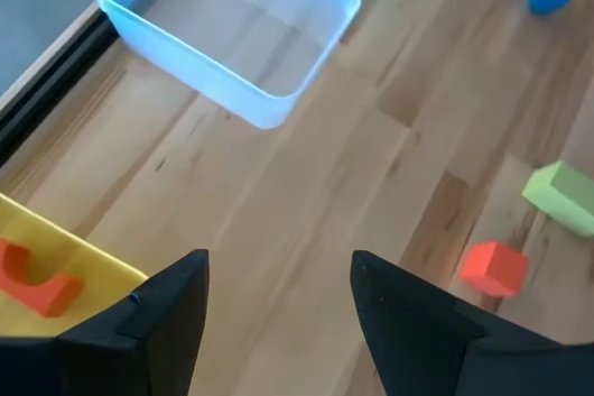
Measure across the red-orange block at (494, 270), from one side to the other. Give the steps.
Physical size ≈ 4.0 cm
Edges: (485, 292), (505, 246)
Size in pixels = sqrt((505 - 485)^2 + (292 - 246)^2) = 50 px
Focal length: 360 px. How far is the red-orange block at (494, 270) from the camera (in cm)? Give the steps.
Distance from the camera = focal length * physical size / size in pixels = 360 * 4.0 / 50 = 28.8 cm
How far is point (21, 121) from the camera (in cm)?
29.5
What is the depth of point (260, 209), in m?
0.303
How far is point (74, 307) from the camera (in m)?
0.272
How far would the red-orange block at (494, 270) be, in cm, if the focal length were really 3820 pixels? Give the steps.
Distance from the camera = focal length * physical size / size in pixels = 3820 * 4.0 / 50 = 305.6 cm
